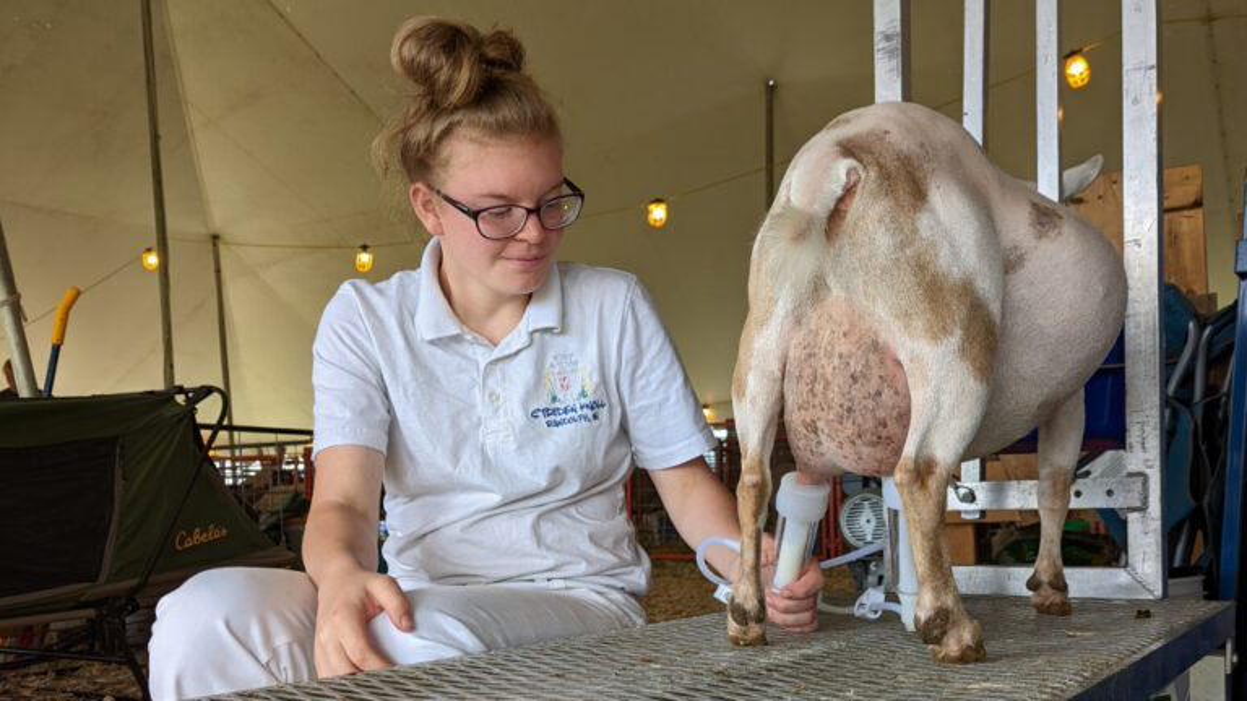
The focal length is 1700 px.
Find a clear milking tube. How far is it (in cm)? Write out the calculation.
Position in the image: (796, 524)
Opposite edges: (780, 588), (806, 484)
Apparent span = sqrt((806 - 780)^2 + (588 - 484)^2) = 107 px
Physical span: about 8.5 cm
Depth = focal length * physical span / apparent span = 1700 * 8.5 / 107 = 135.0 cm
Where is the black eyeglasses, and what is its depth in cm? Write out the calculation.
Position in the image: (520, 213)
Opposite edges: (437, 195), (583, 205)
Apparent span = sqrt((583 - 437)^2 + (205 - 195)^2) = 146 px
Physical span: about 13.8 cm
Depth = focal length * physical span / apparent span = 1700 * 13.8 / 146 = 160.7 cm
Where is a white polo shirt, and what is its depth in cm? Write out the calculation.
Position in the image: (507, 422)
Opposite edges: (312, 374), (708, 448)
Apparent span = sqrt((708 - 312)^2 + (448 - 374)^2) = 403 px
Physical span: about 39.9 cm
Depth = focal length * physical span / apparent span = 1700 * 39.9 / 403 = 168.3 cm
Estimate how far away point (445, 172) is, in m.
1.62
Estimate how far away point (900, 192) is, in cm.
122.3
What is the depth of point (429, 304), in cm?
169.6
